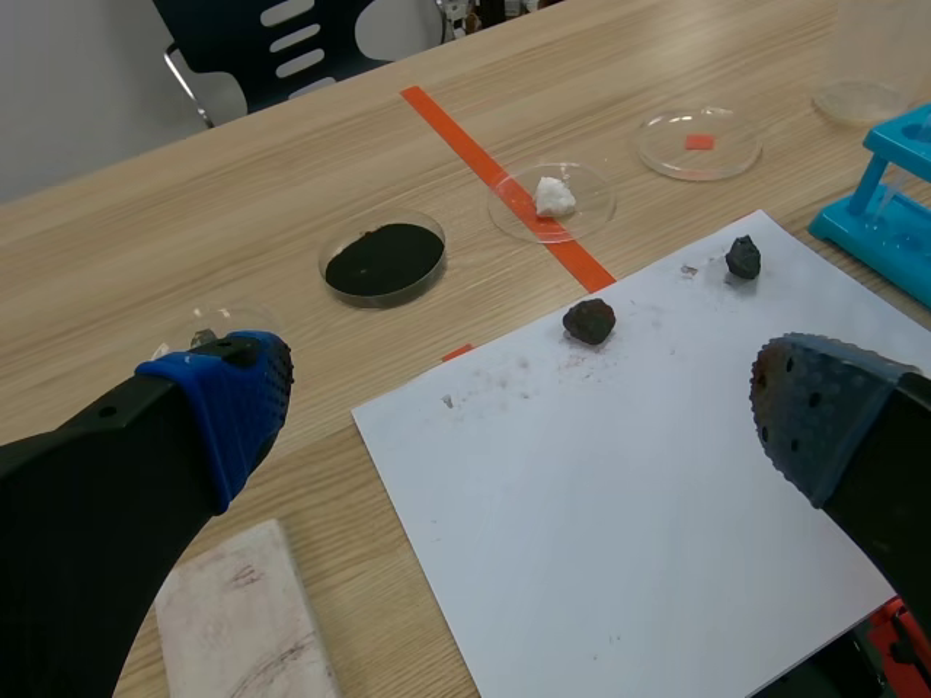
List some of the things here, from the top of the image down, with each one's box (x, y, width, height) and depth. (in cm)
- black chair: [153, 0, 234, 128], 102.2 cm
- clear plastic beaker: [813, 0, 118, 125], 40.7 cm
- petri dish: [813, 80, 96, 47], 42.8 cm
- orange tape strip: [401, 87, 214, 207], 37.7 cm
- blue test tube rack: [809, 105, 122, 202], 33.1 cm
- petri dish: [636, 108, 126, 74], 43.8 cm
- small red square: [685, 134, 31, 16], 44.2 cm
- petri dish: [487, 163, 128, 81], 42.6 cm
- white rock: [535, 177, 41, 41], 40.1 cm
- petri dish: [319, 209, 128, 101], 39.9 cm
- white paper sheet: [353, 212, 578, 486], 26.9 cm
- black powder: [326, 222, 119, 75], 39.9 cm
- black rock: [724, 236, 37, 43], 34.0 cm
- black rock: [563, 300, 52, 46], 32.7 cm
- petri dish: [151, 301, 130, 60], 38.6 cm

